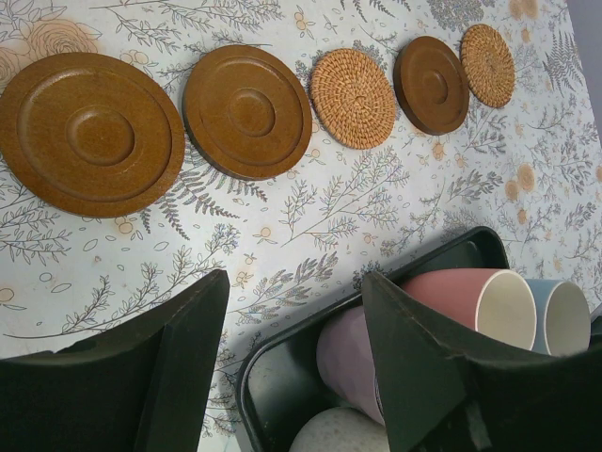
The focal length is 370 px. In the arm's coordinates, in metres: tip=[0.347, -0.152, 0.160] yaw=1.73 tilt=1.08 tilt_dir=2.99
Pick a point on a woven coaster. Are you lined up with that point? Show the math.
Woven coaster: at (352, 93)
Spot straight below the gripper: (201, 275)
Offset right in the image ≈ 0.135 m
Offset up in the image ≈ 0.173 m
Image right, in the arm's axes = (cos(yaw), sin(yaw)) = (cos(1.73), sin(1.73)) = (-0.159, 0.987)
Image up, in the arm's axes = (-sin(yaw), cos(yaw)) = (-0.987, -0.159)
Move = offset right × image right + offset up × image up = 0.135 × (-0.159, 0.987) + 0.173 × (-0.987, -0.159) = (-0.192, 0.106) m
Target = tip + move = (0.347, -0.152) + (-0.192, 0.106) = (0.155, -0.046) m
Distance to move = √((-0.192)² + 0.106²) = 0.219 m
Lined up (within 0.02 m)? 0.219 ≥ 0.02, so no
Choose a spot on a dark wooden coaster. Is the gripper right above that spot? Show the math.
Dark wooden coaster: at (429, 75)
Spot straight below the gripper: (201, 275)
Offset right in the image ≈ 0.241 m
Offset up in the image ≈ 0.222 m
Image right, in the arm's axes = (cos(yaw), sin(yaw)) = (cos(1.73), sin(1.73)) = (-0.159, 0.987)
Image up, in the arm's axes = (-sin(yaw), cos(yaw)) = (-0.987, -0.159)
Move = offset right × image right + offset up × image up = 0.241 × (-0.159, 0.987) + 0.222 × (-0.987, -0.159) = (-0.257, 0.203) m
Target = tip + move = (0.347, -0.152) + (-0.257, 0.203) = (0.090, 0.051) m
Distance to move = √((-0.257)² + 0.203²) = 0.328 m
Lined up (within 0.02 m)? 0.328 ≥ 0.02, so no
